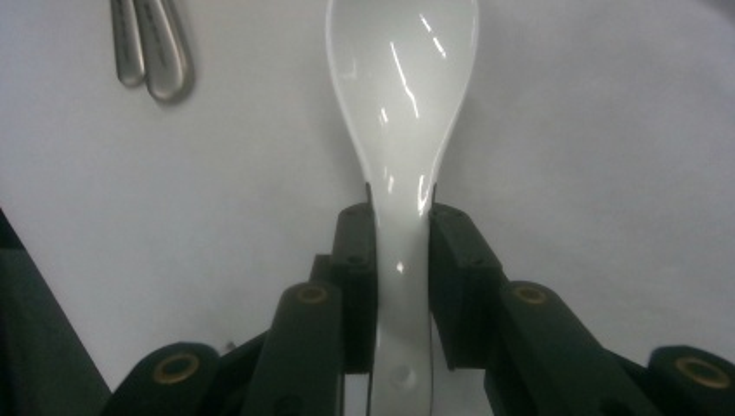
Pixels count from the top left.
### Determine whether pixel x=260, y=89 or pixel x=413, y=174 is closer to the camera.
pixel x=413, y=174

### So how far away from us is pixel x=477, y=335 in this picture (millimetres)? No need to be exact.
71

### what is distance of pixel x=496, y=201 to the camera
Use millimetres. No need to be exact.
123

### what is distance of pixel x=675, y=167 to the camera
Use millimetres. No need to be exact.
116

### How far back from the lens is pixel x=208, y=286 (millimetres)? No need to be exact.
134

